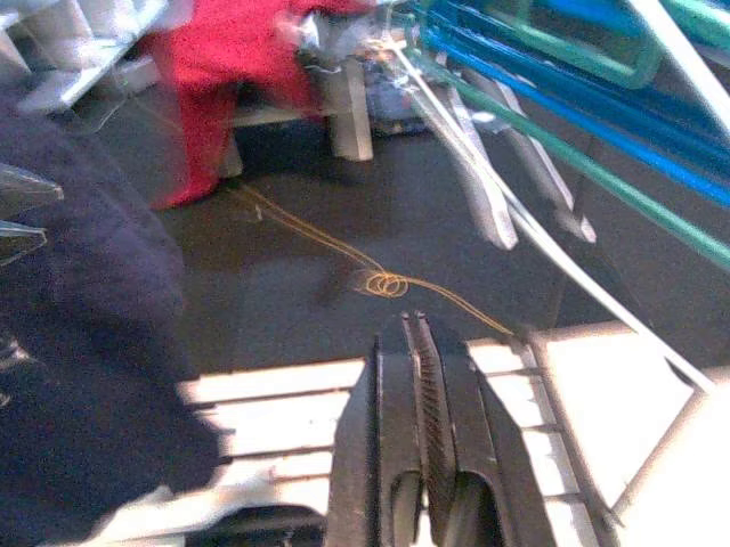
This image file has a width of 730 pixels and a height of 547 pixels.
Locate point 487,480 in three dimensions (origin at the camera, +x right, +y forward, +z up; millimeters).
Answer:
(17, 64, -30)

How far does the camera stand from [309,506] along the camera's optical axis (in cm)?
78.7

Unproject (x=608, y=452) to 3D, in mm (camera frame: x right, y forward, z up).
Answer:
(402, 763, -308)

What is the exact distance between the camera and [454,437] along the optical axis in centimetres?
7.2

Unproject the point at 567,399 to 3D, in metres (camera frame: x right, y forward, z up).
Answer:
(0.366, 0.838, -0.240)

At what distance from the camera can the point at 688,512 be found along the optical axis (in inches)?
27.45

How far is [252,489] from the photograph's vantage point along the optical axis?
80.3 cm

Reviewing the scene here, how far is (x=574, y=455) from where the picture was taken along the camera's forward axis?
763 mm

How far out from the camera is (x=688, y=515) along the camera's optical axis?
0.694 meters

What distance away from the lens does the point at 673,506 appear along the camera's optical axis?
702 millimetres

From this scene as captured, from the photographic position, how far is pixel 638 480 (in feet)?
2.389

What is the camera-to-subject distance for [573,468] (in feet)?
2.449

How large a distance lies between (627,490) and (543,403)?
6.98 inches

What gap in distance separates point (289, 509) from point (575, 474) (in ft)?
1.563
